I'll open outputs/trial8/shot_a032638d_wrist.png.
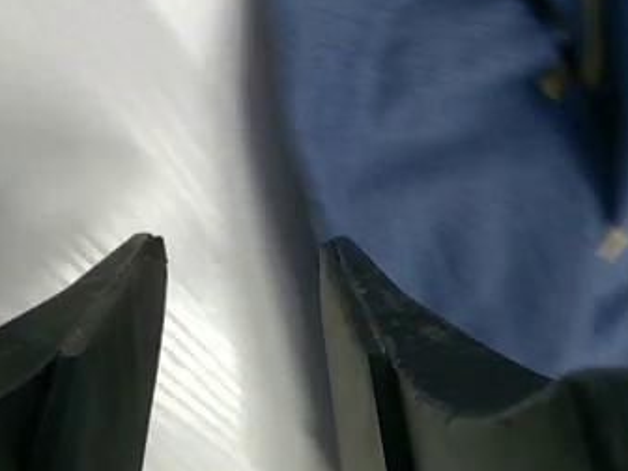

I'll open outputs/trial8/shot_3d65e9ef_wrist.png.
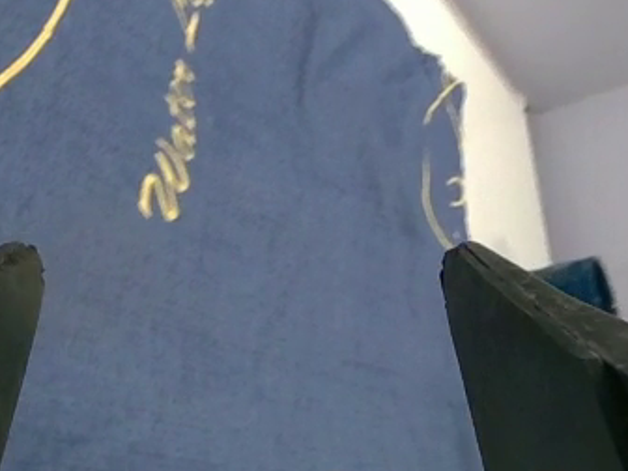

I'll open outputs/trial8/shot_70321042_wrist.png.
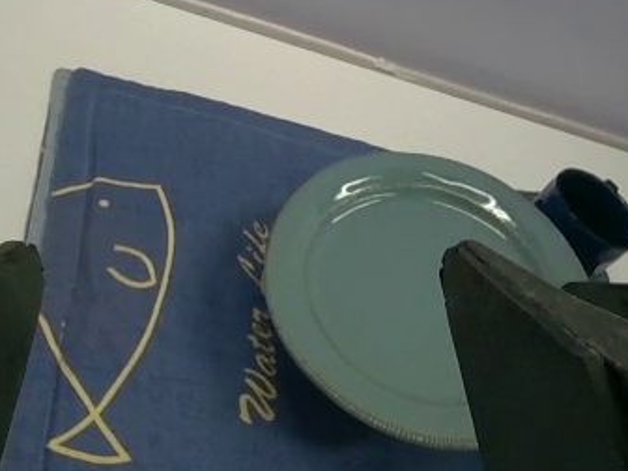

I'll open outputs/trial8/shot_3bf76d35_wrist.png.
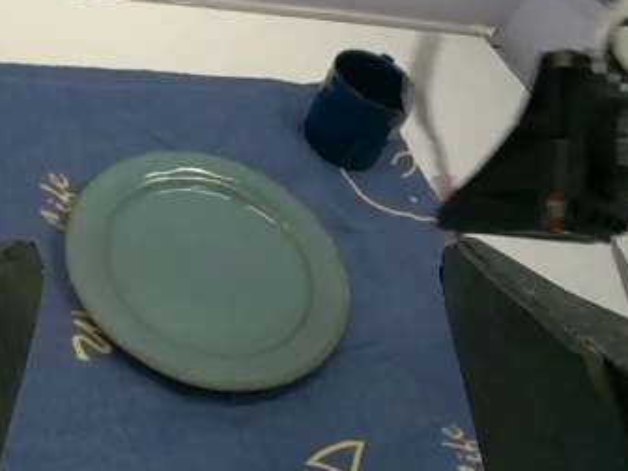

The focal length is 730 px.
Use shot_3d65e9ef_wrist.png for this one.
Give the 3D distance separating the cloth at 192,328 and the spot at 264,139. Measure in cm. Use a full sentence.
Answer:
A string stretched from the cloth at 192,328 to the spot at 264,139 would measure 12.3 cm.
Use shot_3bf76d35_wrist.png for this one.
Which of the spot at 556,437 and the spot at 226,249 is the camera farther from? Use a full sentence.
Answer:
Depth comparison of the spot at 556,437 and the spot at 226,249: the farther is the spot at 226,249.
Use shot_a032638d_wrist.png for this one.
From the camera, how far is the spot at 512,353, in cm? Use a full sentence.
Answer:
Measured from the camera, the spot at 512,353 is 20.9 cm away.
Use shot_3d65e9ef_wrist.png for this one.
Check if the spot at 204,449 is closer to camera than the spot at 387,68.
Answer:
Yep.
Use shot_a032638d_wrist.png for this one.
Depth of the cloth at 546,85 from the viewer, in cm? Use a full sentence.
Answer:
The depth of the cloth at 546,85 is 22.1 cm.
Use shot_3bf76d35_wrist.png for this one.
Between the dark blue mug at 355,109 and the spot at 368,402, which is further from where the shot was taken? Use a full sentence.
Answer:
Comparing the spot at 368,402 with the dark blue mug at 355,109, the object at greater depth is the dark blue mug at 355,109.
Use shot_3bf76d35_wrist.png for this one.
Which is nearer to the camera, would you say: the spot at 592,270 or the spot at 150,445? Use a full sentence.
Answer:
From the camera's viewpoint, the closer of the spot at 592,270 and the spot at 150,445 is the spot at 150,445.
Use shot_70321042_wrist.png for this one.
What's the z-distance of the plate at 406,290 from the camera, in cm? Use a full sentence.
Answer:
From where the picture was taken, the plate at 406,290 is about 51.0 cm away.
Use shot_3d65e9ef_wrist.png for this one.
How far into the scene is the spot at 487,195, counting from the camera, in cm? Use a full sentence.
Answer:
Along the camera's viewing axis, the spot at 487,195 is 74.6 cm out.
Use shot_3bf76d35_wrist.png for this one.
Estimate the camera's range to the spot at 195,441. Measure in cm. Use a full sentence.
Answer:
The range from the camera to the spot at 195,441 is 46.5 cm.
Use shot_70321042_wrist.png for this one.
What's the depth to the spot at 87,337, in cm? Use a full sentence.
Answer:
Relative to the camera, the spot at 87,337 sits at a depth of 45.1 cm.
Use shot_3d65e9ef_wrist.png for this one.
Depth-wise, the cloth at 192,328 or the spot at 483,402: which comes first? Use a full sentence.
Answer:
Weighing the cloth at 192,328 against the spot at 483,402 for camera distance, the nearer is the spot at 483,402.
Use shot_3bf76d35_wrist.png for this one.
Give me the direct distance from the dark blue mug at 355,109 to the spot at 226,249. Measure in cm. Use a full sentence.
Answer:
Going straight from the dark blue mug at 355,109 to the spot at 226,249 covers 18.7 cm.
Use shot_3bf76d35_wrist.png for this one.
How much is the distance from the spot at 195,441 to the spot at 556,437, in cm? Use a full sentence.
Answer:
Going straight from the spot at 195,441 to the spot at 556,437 covers 39.4 cm.
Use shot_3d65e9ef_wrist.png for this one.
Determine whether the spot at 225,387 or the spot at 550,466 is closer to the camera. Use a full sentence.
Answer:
From the camera's viewpoint, the closer of the spot at 225,387 and the spot at 550,466 is the spot at 550,466.
